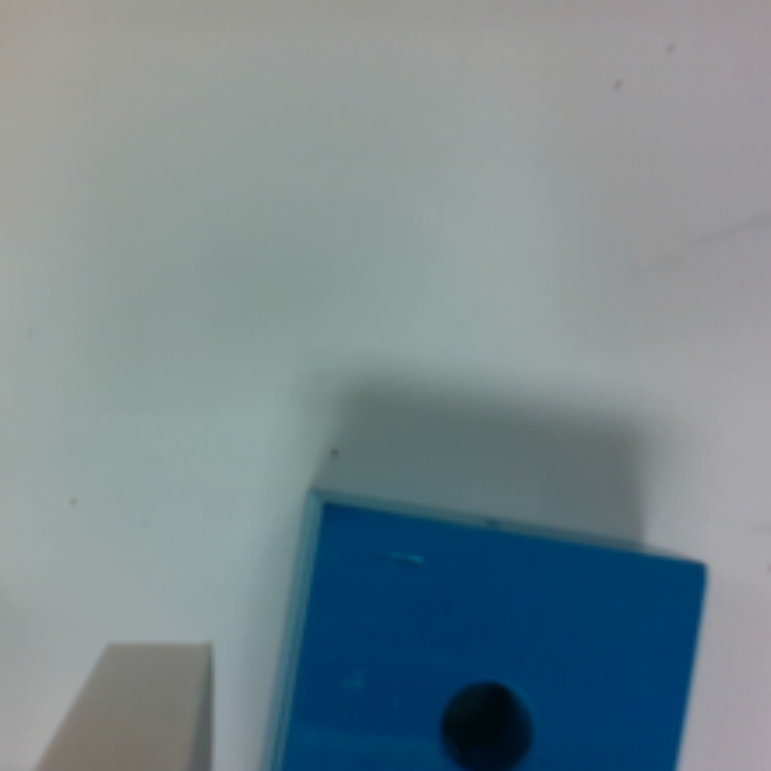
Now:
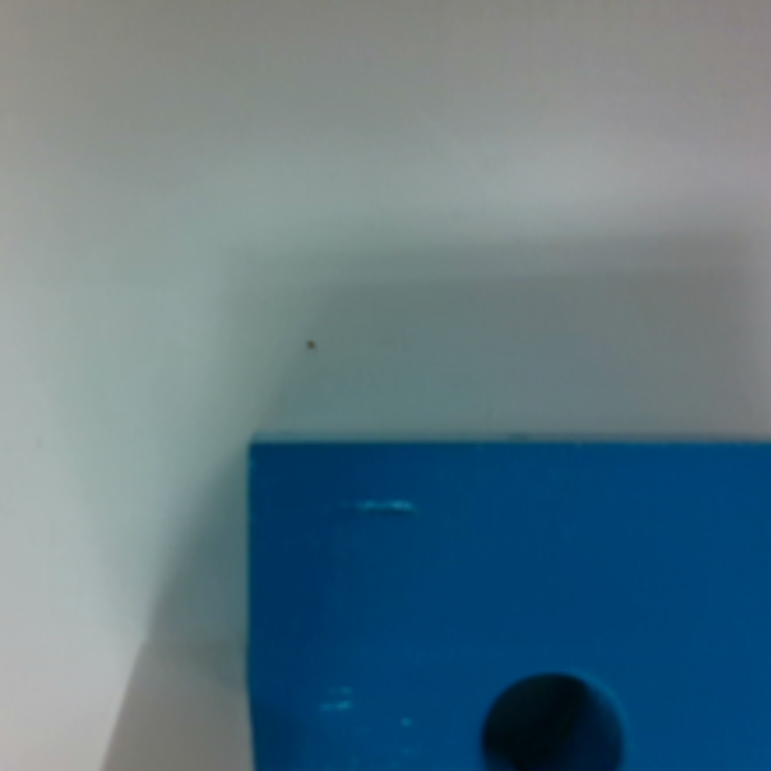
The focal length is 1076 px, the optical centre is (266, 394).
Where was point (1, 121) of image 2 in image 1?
[120, 302]
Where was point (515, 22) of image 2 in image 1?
[472, 231]
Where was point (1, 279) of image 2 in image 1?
[119, 409]
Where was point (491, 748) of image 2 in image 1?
[448, 731]
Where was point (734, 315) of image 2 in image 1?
[626, 432]
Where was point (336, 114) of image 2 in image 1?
[347, 295]
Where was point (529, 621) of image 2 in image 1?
[470, 648]
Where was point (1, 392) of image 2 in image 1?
[118, 486]
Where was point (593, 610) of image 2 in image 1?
[512, 642]
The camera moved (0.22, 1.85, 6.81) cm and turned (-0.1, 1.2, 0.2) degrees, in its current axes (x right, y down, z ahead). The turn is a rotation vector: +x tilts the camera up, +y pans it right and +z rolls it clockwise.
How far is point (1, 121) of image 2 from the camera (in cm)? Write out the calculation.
Same point in image 1: (120, 302)
Lens distortion: small
Without the rotation = (120, 302) rotated by (0.1, -1.2, -0.2) degrees = (97, 300)
Parallax in y = 300 - 121 = 179 px
Pixels from centre = 300 - 394 = -94 px
Depth = (focal length · move down - pixels from centre · move ahead) / parallax = (1076 · 1.85 - (-94) · 6.81) / 179 = (1990.6 - (-640.14)) / 179 = 2630.74 / 179 = 14.7 cm
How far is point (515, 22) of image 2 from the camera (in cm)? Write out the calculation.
Same point in image 1: (472, 231)
Lens distortion: small
Without the rotation = (472, 231) rotated by (0.1, -1.2, -0.2) degrees = (448, 229)
Parallax in y = 229 - 22 = 207 px
Pixels from centre = 229 - 394 = -165 px
Depth = (focal length · move down - pixels from centre · move ahead) / parallax = (1076 · 1.85 - (-165) · 6.81) / 207 = (1990.6 - (-1123.65)) / 207 = 3114.25 / 207 = 15.0 cm
